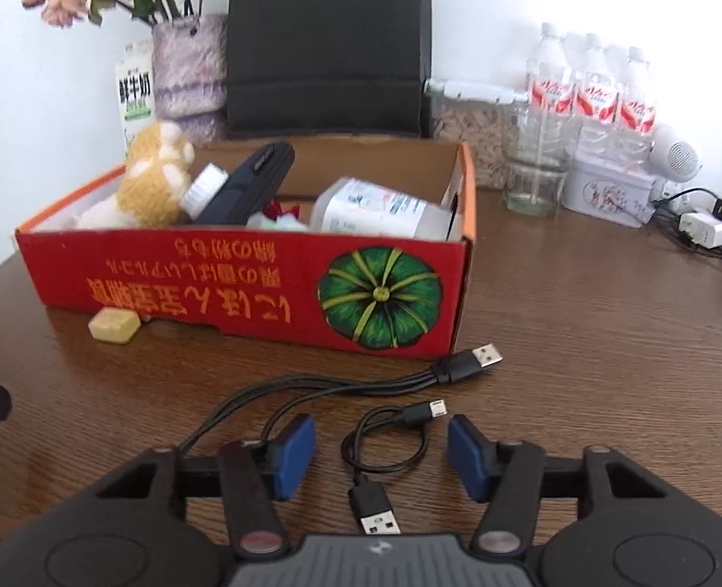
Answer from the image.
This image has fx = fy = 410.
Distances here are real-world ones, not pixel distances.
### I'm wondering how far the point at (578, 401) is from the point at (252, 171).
The estimated distance from the point at (578, 401) to the point at (252, 171) is 24.6 cm.

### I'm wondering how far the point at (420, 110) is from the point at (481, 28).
The estimated distance from the point at (420, 110) to the point at (481, 28) is 18.1 cm.

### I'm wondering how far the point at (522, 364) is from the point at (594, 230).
The estimated distance from the point at (522, 364) to the point at (594, 230) is 25.3 cm.

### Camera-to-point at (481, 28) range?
Measured from the camera, the point at (481, 28) is 44.7 cm away.

